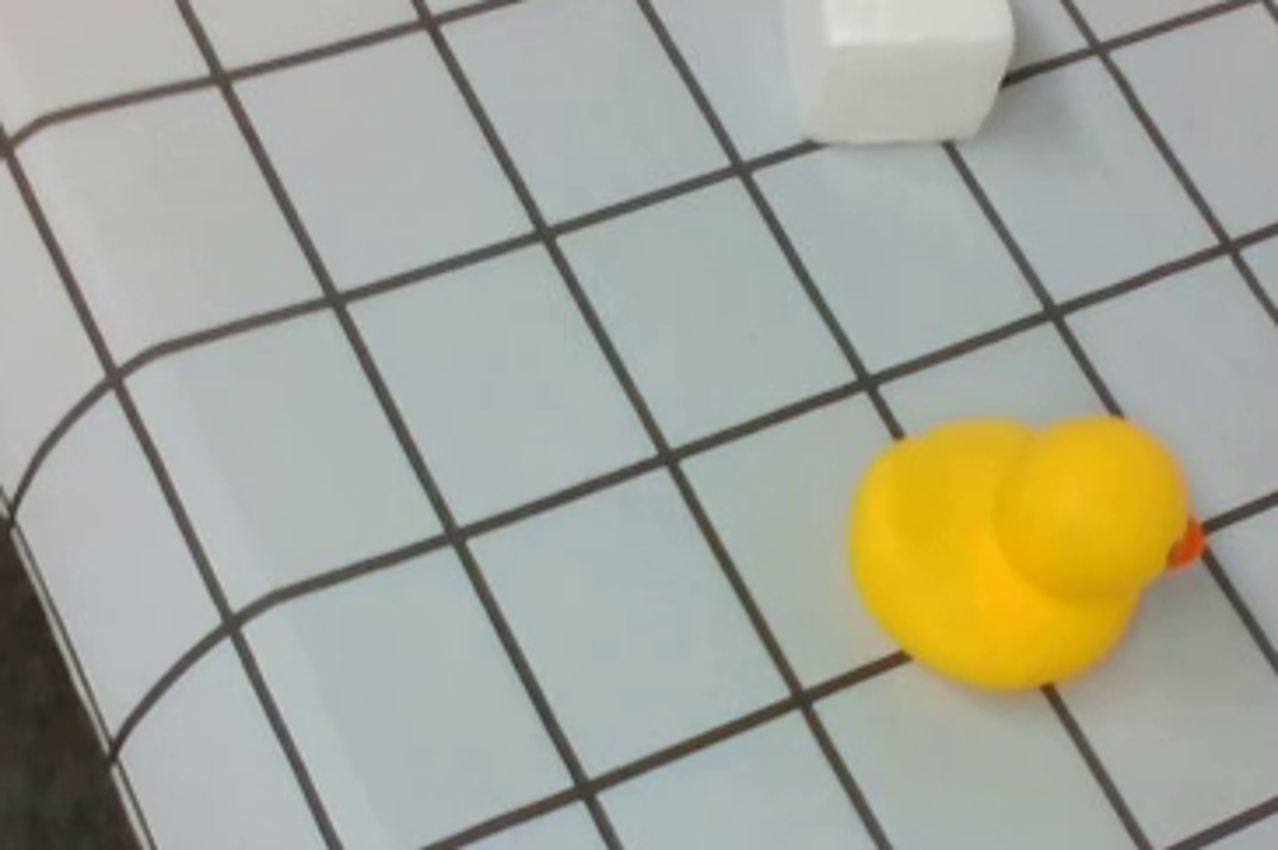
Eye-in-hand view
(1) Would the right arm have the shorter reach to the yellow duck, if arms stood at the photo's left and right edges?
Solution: yes
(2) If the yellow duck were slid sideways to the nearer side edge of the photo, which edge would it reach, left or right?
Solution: right
